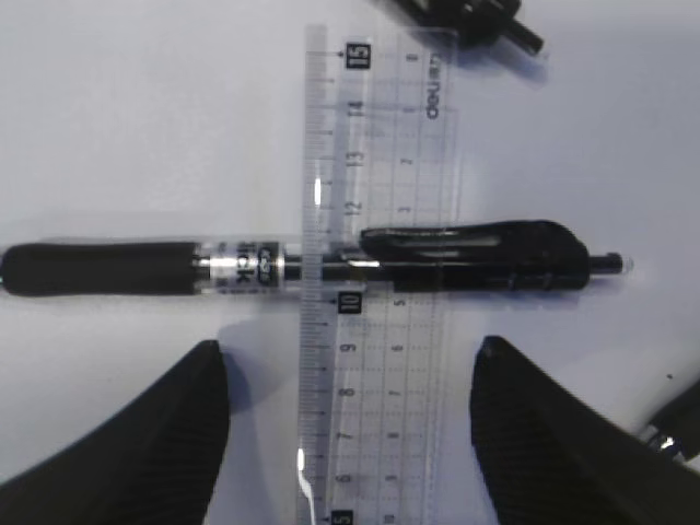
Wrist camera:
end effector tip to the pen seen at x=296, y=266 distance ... 2.3 centimetres
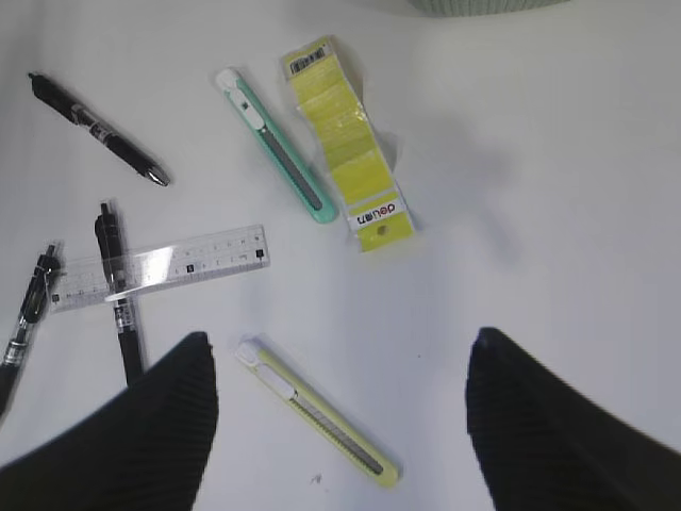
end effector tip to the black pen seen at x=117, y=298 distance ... 29.5 centimetres
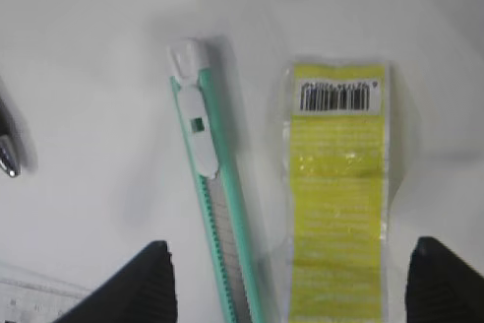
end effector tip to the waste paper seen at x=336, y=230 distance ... 6.4 centimetres
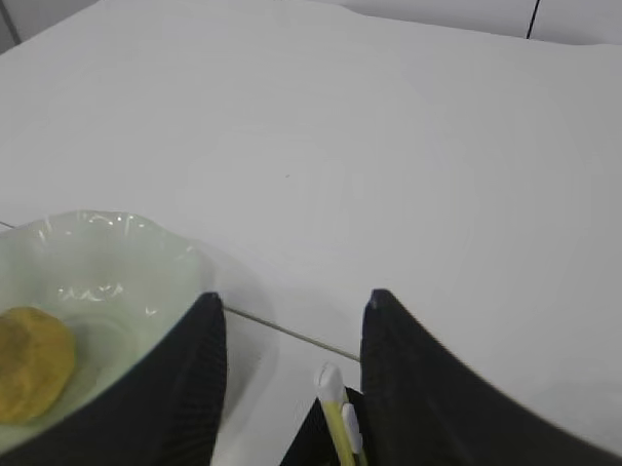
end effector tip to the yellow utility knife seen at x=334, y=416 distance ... 13.1 centimetres
